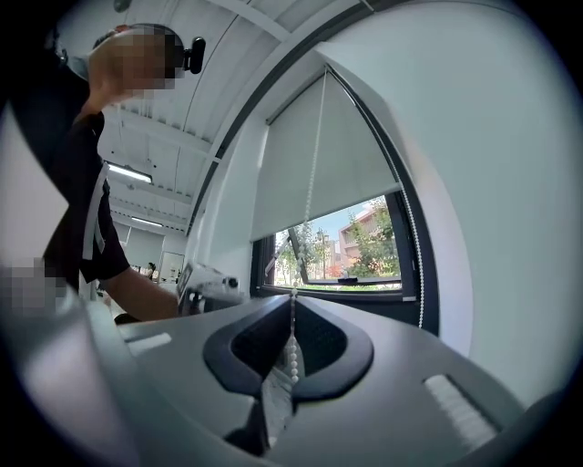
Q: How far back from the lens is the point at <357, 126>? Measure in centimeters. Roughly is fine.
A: Roughly 42 cm
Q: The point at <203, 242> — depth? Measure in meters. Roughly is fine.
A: Roughly 1.26 m
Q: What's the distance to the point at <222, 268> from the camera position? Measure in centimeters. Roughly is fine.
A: Roughly 61 cm
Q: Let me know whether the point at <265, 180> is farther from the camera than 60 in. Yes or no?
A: No
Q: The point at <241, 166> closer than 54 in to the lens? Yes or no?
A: Yes
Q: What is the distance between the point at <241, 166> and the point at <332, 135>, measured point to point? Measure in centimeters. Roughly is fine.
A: Roughly 60 cm
